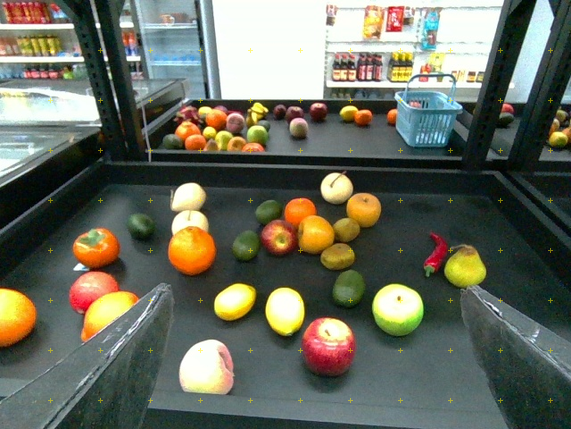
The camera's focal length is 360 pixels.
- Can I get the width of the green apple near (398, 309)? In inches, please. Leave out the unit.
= 3.3
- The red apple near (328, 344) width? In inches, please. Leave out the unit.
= 3.1
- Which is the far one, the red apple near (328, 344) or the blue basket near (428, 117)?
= blue basket
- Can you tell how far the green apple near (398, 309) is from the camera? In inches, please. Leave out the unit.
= 22.9
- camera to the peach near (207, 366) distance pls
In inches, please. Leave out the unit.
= 19.0
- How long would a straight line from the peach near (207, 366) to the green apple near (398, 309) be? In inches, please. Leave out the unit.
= 12.3
